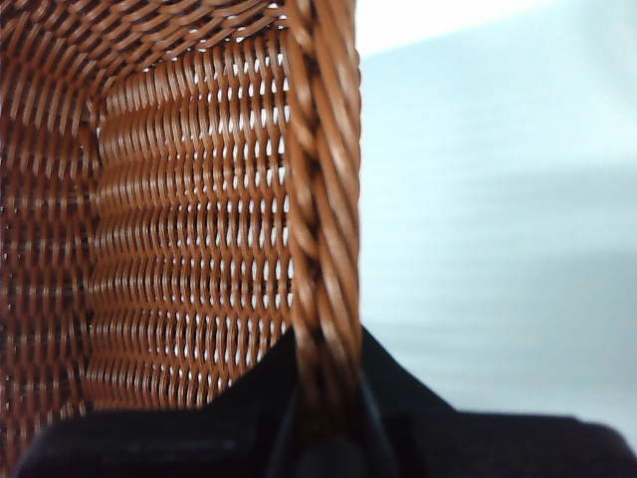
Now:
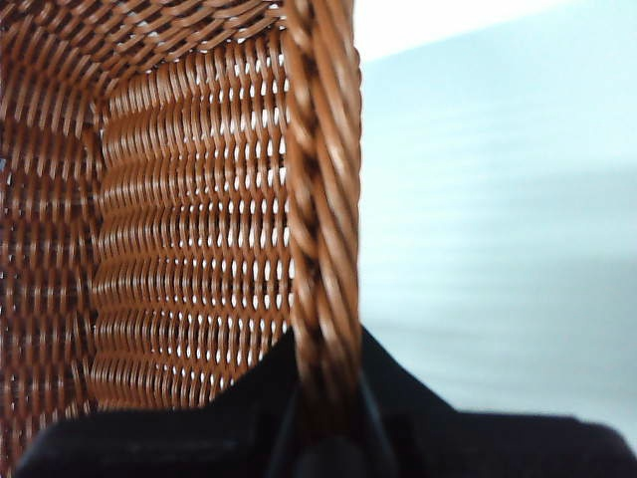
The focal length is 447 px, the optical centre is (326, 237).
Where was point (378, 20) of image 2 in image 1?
hidden
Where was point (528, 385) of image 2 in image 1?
[430, 361]
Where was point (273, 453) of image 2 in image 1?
on the gripper
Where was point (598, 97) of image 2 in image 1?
[486, 103]
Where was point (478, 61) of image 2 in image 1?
[388, 72]
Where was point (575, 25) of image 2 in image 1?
[469, 39]
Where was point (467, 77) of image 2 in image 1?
[378, 86]
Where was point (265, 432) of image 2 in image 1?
on the gripper
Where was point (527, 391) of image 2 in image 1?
[429, 366]
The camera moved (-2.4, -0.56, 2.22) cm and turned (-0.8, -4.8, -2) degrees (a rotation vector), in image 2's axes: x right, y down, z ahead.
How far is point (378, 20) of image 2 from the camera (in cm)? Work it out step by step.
Match in image 1: hidden, so can't triangulate
Depth ≈ 35.7 cm
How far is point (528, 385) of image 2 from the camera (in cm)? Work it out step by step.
Match in image 1: (430, 361)
Lens distortion: small
With the camera's turn undone = (430, 361) rotated by (0.8, 4.8, 2) degrees = (465, 361)
Shift in x = 465 - 528 = -63 px
Pixels from centre = 465 - 326 = 139 px
Depth = (focal length · move right - pixels from centre · move ahead) / shift = (447 · (-2.4) - 139 · 2.22) / (-63) = (-1072.8 - 308.58) / (-63) = -1381.38 / (-63) = 21.9 cm
